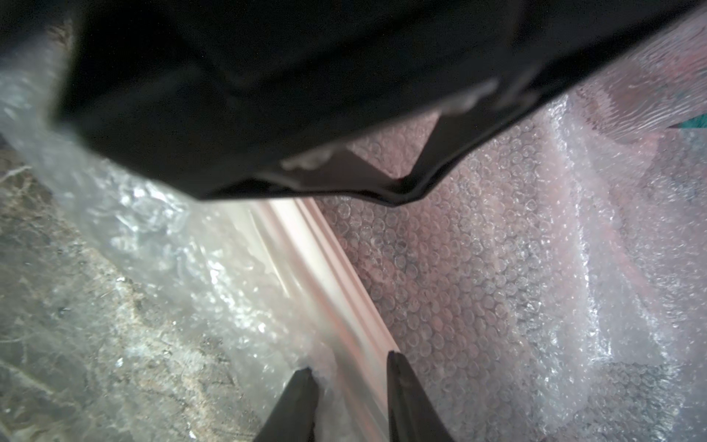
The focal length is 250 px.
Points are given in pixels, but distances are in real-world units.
A straight line from the point at [576, 220] to the point at [598, 164] would be 0.067 m long.
Measured from the camera, the point at [471, 407] is 0.181 m away.
Straight-line distance, the point at [471, 407] to the point at [155, 344]: 0.207 m.
Looking through the camera, the point at [598, 164] is about 0.249 m away.
